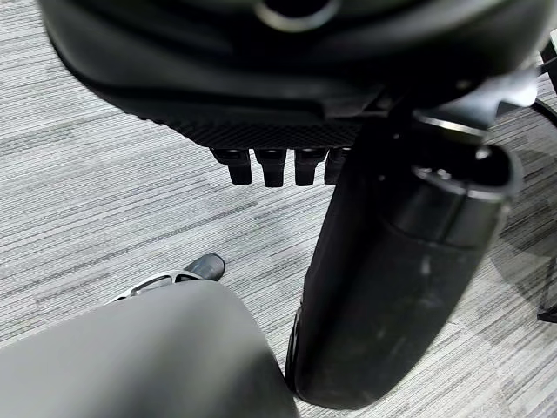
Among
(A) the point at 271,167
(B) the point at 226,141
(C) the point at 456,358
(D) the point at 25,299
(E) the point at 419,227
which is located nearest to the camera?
(E) the point at 419,227

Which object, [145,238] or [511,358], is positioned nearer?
[145,238]

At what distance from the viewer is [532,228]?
3.003 ft

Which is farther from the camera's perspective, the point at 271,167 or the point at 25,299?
the point at 25,299

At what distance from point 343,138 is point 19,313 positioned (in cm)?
70.7

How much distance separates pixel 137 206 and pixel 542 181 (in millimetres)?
1299

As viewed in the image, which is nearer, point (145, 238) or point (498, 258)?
point (145, 238)

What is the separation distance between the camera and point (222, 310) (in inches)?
5.43

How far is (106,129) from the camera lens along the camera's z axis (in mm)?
580

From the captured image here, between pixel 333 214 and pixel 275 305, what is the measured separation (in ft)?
1.996

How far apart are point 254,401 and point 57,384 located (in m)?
0.070

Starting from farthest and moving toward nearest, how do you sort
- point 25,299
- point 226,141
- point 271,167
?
1. point 25,299
2. point 271,167
3. point 226,141

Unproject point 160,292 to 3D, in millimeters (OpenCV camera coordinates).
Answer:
(-73, 41, 149)

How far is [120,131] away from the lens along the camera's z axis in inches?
23.12

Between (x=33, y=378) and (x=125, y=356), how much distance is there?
3.0cm

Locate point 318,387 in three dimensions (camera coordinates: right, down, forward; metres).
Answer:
(0.008, 0.048, 0.077)

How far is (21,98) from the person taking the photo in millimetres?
542

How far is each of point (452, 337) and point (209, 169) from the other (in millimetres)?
822

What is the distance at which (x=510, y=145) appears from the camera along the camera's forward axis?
36.32 inches

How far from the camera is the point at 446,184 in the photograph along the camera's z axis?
4.6cm

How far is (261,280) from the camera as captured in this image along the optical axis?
63.0 centimetres

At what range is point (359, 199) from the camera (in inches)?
2.14

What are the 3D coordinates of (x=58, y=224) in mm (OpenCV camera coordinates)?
(-472, 10, 536)
